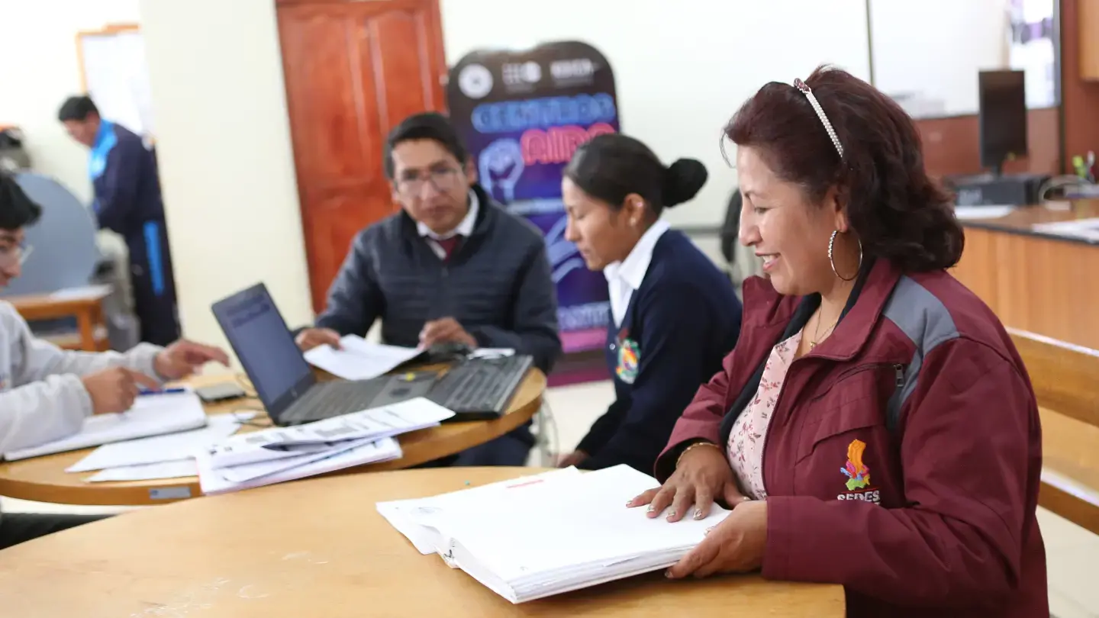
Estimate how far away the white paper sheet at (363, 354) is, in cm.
244.3
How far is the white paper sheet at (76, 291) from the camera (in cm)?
568.0
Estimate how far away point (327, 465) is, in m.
1.634
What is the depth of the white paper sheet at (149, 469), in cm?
170.2
